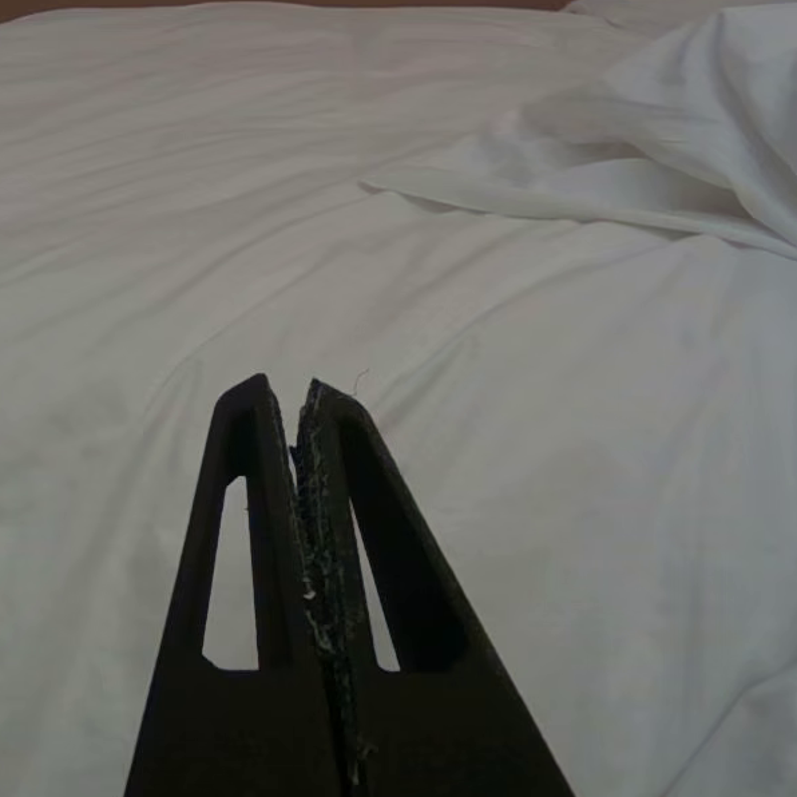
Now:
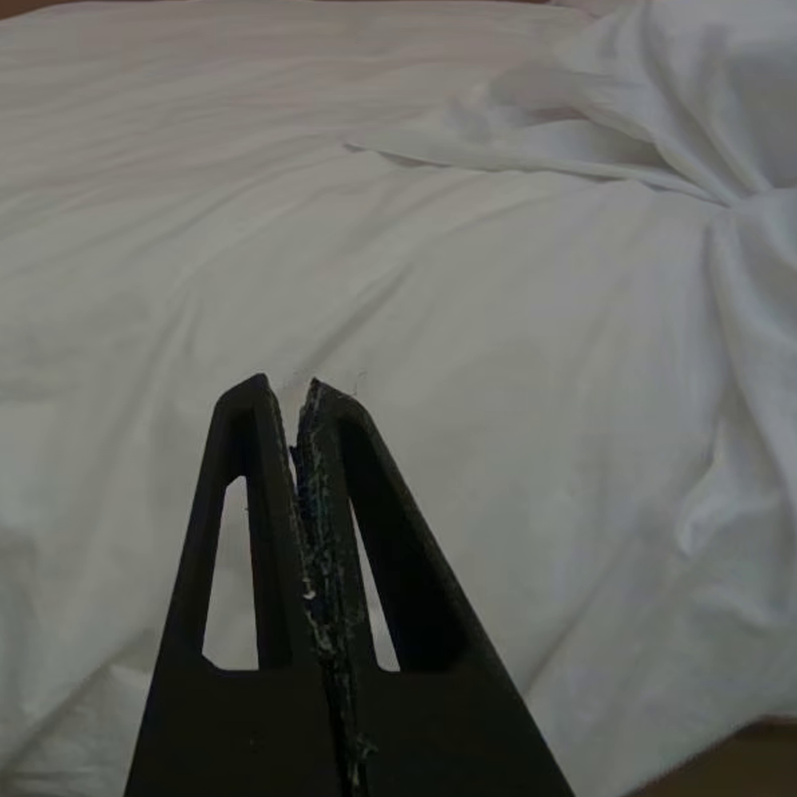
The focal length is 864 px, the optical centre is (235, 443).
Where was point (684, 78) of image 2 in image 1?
[771, 113]
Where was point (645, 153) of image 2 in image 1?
[720, 200]
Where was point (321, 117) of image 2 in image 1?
[331, 146]
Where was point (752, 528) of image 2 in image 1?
out of view
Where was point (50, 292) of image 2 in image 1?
[5, 382]
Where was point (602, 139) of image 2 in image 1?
[667, 183]
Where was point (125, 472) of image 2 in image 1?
[95, 620]
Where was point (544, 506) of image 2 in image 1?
[623, 660]
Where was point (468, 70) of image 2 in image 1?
[490, 88]
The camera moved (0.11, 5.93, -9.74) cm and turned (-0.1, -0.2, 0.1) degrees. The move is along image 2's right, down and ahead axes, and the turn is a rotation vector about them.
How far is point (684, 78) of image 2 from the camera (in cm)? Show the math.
Same point in image 1: (771, 113)
Lens distortion: small
Corrected for the turn = (771, 113) rotated by (0.1, 0.2, -0.1) degrees = (775, 110)
Disparity in x = 775 − 684 = 91 px
Pixels from centre = 775 − 235 = 540 px
Depth = (focal length × move right − pixels from centre × move ahead) / disparity = (864 × 0.11 − 540 × (-9.74)) / 91 = (95.04 − (-5259.6)) / 91 = 5354.64 / 91 = 58.8 cm
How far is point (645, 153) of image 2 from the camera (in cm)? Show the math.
Same point in image 1: (720, 200)
Lens distortion: small
Corrected for the turn = (720, 200) rotated by (0.1, 0.2, -0.1) degrees = (724, 197)
Disparity in x = 724 − 645 = 79 px
Pixels from centre = 724 − 235 = 489 px
Depth = (focal length × move right − pixels from centre × move ahead) / disparity = (864 × 0.11 − 489 × (-9.74)) / 79 = (95.04 − (-4762.86)) / 79 = 4857.9 / 79 = 61.5 cm
